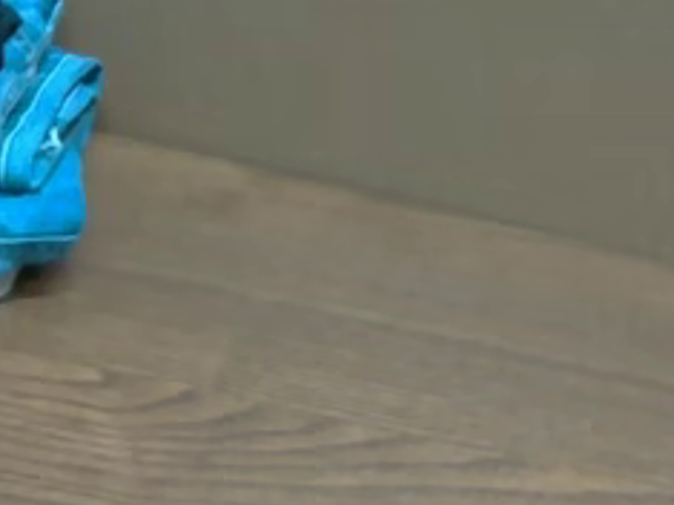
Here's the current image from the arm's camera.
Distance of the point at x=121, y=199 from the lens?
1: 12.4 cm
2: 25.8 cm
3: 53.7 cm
3
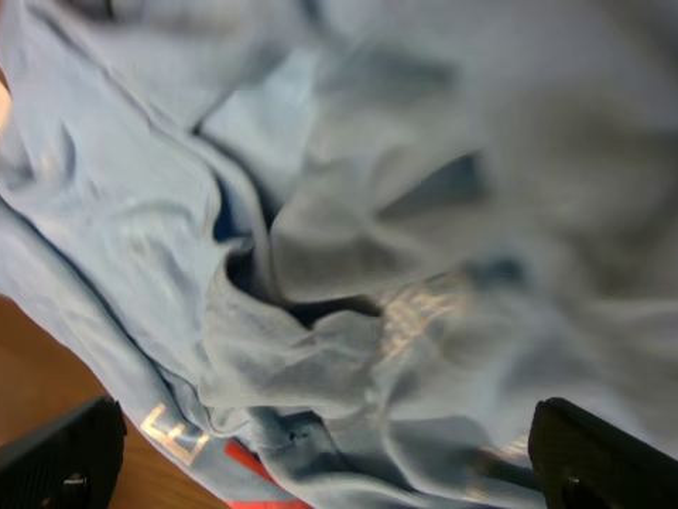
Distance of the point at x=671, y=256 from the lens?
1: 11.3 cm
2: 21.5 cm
1
